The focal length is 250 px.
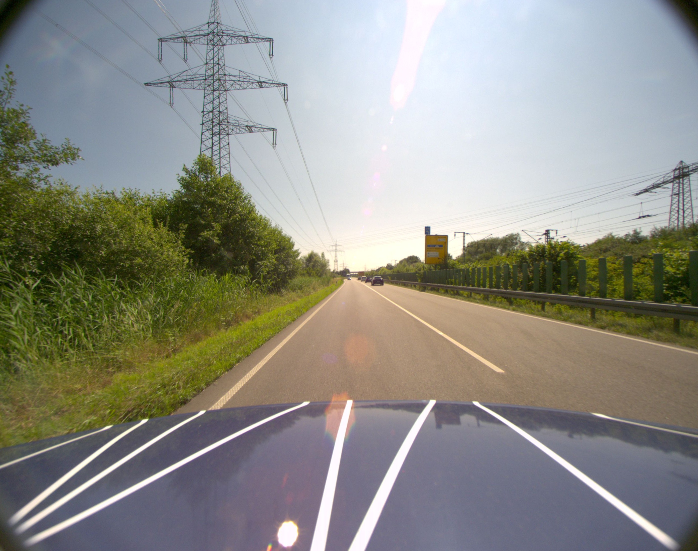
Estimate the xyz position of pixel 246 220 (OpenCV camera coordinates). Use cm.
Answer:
(-585, -324, 1378)

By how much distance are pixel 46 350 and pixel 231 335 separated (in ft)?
12.0

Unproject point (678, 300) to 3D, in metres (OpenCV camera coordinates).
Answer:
(11.27, 0.75, 8.42)

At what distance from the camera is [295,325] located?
8634 millimetres

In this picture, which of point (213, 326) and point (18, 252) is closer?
point (18, 252)

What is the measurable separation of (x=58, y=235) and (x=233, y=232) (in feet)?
23.9

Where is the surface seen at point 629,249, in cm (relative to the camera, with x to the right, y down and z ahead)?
(3585, -373, 3144)

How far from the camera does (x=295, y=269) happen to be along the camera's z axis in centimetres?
2561

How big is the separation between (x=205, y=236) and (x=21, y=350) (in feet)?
29.0

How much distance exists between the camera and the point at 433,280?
23.3m

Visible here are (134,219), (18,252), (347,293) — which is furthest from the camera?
(347,293)

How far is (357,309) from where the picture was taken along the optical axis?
40.3ft

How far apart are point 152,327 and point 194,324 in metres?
0.92

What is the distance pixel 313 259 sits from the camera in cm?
5452

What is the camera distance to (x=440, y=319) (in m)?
9.07

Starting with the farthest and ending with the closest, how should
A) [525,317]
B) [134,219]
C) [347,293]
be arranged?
[347,293], [525,317], [134,219]

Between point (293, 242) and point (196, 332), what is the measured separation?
796 inches

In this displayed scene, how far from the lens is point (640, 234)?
1365 inches

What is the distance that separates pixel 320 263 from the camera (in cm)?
5405

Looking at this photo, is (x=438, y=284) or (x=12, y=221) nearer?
(x=12, y=221)

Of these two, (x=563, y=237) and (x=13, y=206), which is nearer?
(x=13, y=206)

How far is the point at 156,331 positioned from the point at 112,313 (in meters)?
0.97

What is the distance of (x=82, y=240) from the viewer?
6321 millimetres
